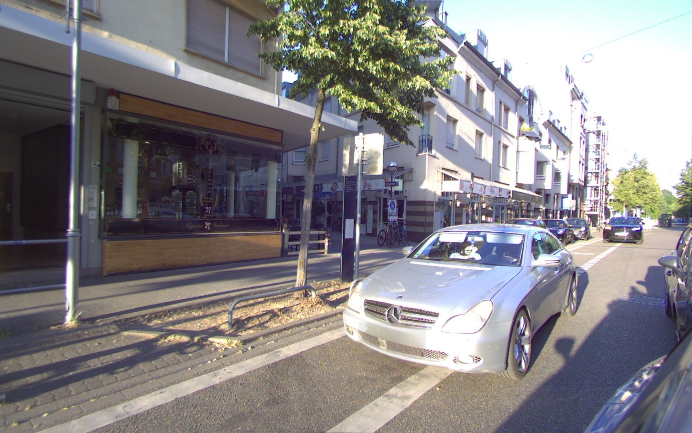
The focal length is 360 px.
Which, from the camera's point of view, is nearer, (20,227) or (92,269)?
(92,269)

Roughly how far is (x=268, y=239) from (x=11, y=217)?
7659 mm

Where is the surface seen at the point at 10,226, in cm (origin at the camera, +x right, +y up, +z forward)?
(-973, -40, 1054)

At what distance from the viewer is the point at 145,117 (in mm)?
7711

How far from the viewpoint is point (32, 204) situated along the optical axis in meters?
10.7

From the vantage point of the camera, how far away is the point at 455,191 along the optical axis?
20.1 m

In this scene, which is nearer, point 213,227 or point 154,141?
point 154,141

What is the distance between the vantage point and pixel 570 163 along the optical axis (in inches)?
1740

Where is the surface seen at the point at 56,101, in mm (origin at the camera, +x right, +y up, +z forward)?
(-5263, 1974, 6616)

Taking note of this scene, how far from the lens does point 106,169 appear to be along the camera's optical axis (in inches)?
285

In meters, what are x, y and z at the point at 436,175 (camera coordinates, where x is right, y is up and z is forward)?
(4.63, 1.70, 17.41)

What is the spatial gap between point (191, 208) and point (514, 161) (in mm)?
22977

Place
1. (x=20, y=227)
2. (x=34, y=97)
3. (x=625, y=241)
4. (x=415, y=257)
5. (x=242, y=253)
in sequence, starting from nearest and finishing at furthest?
(x=415, y=257) < (x=34, y=97) < (x=242, y=253) < (x=20, y=227) < (x=625, y=241)

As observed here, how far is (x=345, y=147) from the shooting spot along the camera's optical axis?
23.7 feet

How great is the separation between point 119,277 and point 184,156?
39.3 ft

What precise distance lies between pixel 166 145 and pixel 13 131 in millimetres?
5146

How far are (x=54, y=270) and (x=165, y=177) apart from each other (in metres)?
11.5

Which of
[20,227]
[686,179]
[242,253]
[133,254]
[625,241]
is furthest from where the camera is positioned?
[686,179]

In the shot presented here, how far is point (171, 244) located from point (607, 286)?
952 cm

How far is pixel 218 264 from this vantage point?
29.2ft

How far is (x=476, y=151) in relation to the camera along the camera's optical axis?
21.6m

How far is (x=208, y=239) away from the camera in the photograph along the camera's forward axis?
8.82 m

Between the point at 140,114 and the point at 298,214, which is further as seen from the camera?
the point at 298,214
